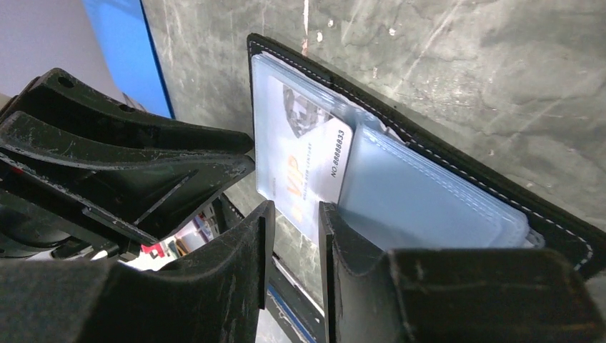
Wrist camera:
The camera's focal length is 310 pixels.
I'd like the distance from the camera to point [310, 326]. Report lengths in millimetres. Leave out the unit. 274
Depth reading at point [148, 231] in millimetres? Leave out the unit. 192
Is the camera more than 200 millimetres away from point [376, 23]? Yes or no? no
Report the depth difference of point [171, 38] with respect to point [31, 296]. Report lengths in millimetres. Leave out the unit. 234
What is the depth value of point [311, 246] in millimetres? Leave out the unit. 210
Let me know the depth of point [211, 128]. Report lengths in millimetres. Leave out the unit. 202
What's the as-the-crow-flies distance from point [211, 128] to point [31, 296] in millimetres? Leave out the unit. 179
